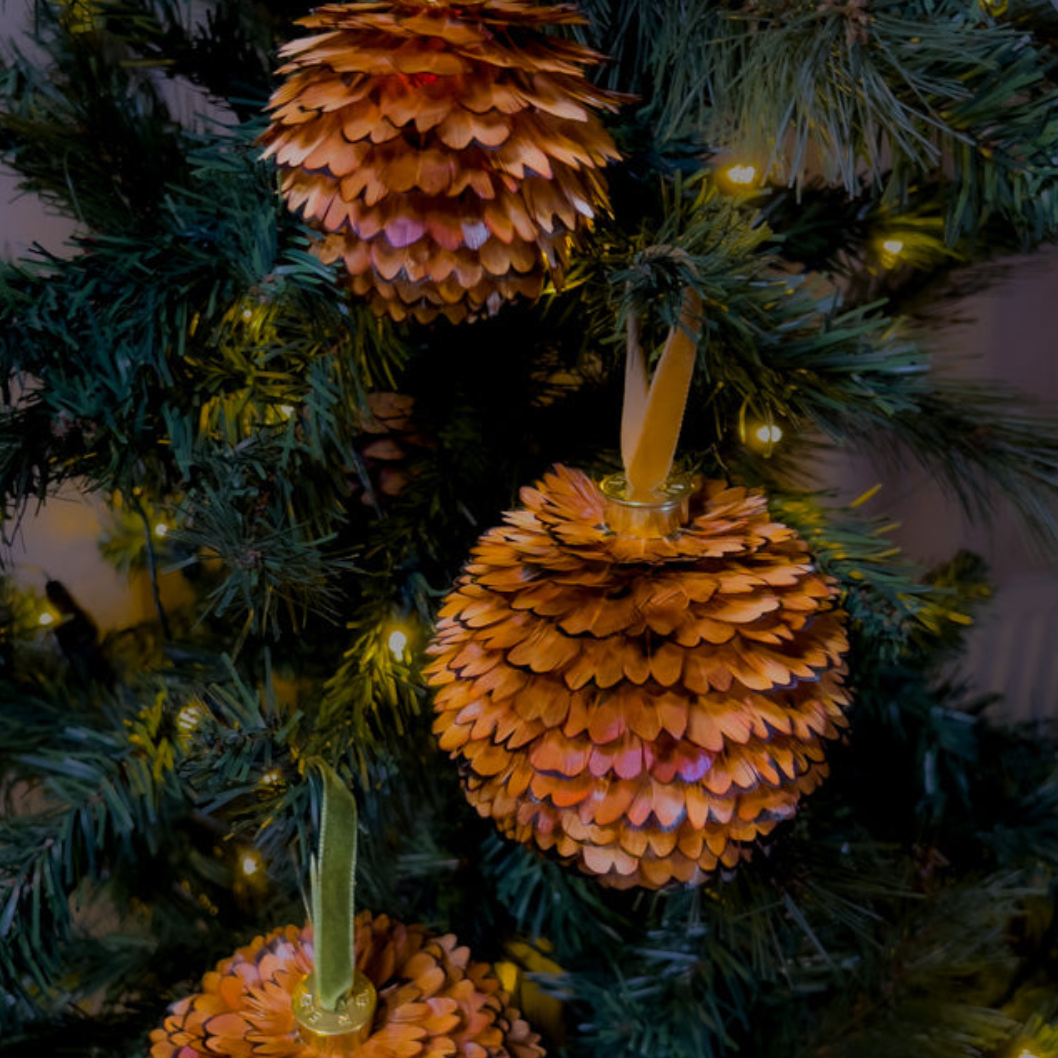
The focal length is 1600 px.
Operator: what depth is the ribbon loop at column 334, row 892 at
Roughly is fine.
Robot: 14 inches
